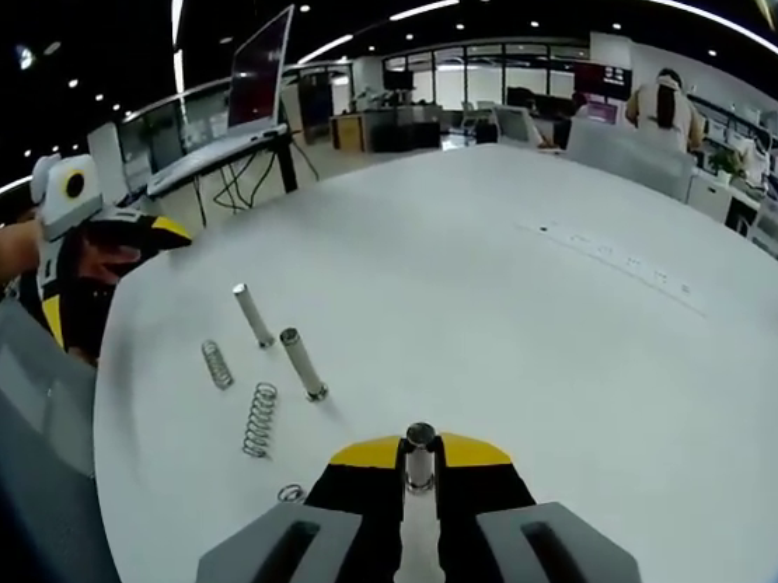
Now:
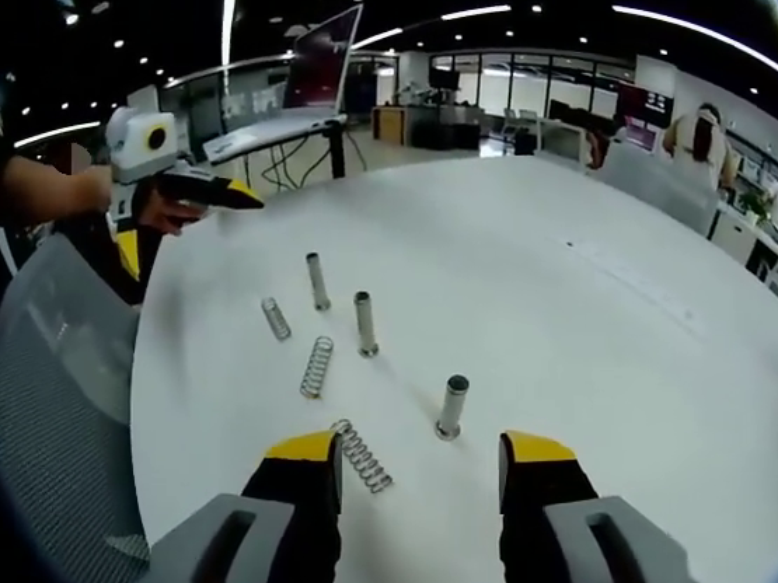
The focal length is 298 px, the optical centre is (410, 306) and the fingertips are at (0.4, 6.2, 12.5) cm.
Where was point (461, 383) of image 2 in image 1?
[423, 432]
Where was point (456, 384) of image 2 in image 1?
[416, 436]
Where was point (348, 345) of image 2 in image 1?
[295, 387]
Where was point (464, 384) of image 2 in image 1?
[426, 433]
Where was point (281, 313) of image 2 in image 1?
[221, 357]
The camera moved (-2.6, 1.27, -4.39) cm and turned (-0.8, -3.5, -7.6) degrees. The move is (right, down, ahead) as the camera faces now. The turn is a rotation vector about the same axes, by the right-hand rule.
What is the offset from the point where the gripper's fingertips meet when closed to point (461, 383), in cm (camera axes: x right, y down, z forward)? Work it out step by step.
Same point in image 1: (423, 432)
Lens distortion: too large to triangulate
Estimated depth ≈ 15.2 cm
Right of the camera ≈ 2.7 cm
Down from the camera ≈ 4.1 cm
Offset = (right, down, depth) − fingertips = (2.7, 4.1, 15.2) − (0.4, 6.2, 12.5) = (2.3, -2.1, 2.7) cm
Would the fingertips close on that exact spot? no
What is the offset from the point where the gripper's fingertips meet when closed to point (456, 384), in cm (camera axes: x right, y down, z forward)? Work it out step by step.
Same point in image 1: (416, 436)
Lens distortion: too large to triangulate
Estimated depth ≈ 15.1 cm
Right of the camera ≈ 2.4 cm
Down from the camera ≈ 4.1 cm
Offset = (right, down, depth) − fingertips = (2.4, 4.1, 15.1) − (0.4, 6.2, 12.5) = (2.0, -2.1, 2.6) cm
Would the fingertips close on that exact spot? no
